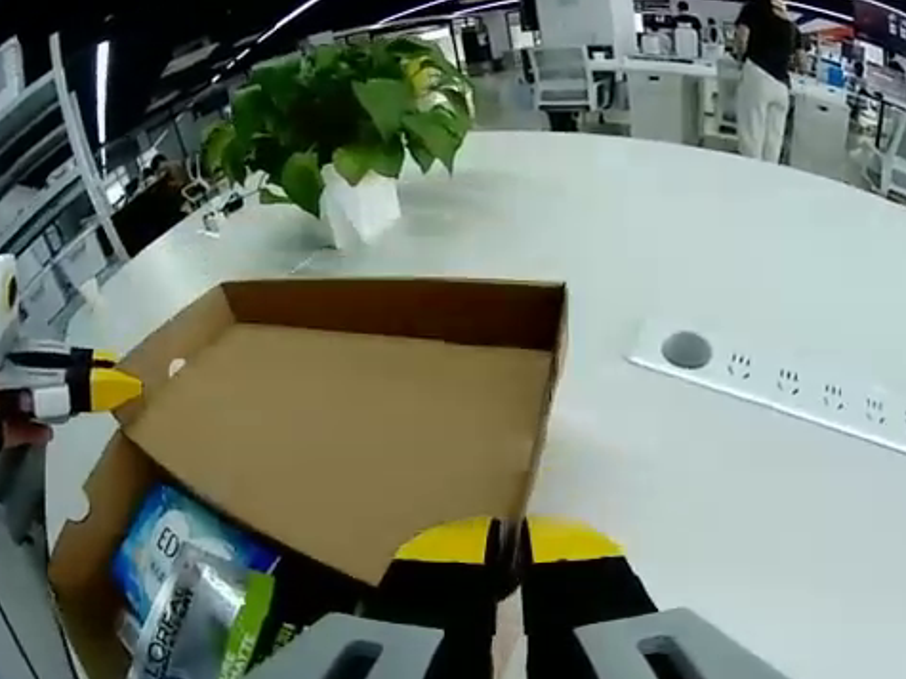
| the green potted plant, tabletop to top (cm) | 25.7 |
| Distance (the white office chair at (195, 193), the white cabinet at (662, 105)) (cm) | 527.0 |
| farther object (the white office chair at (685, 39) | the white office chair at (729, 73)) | white office chair at (685, 39) |
